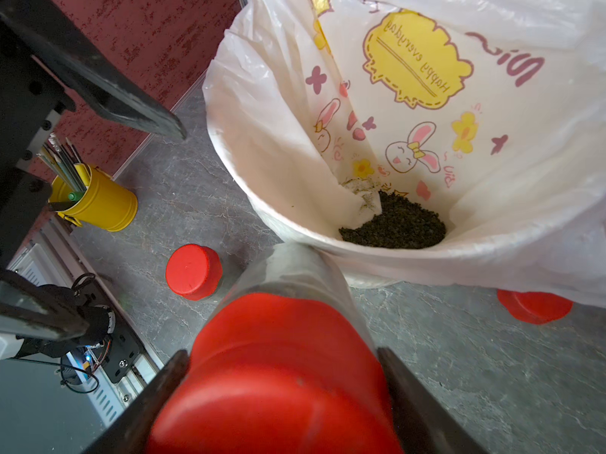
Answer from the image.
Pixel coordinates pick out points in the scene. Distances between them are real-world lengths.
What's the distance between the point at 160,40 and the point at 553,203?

73.6 centimeters

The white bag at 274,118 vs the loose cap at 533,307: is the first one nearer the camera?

Yes

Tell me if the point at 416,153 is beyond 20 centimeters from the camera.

Yes

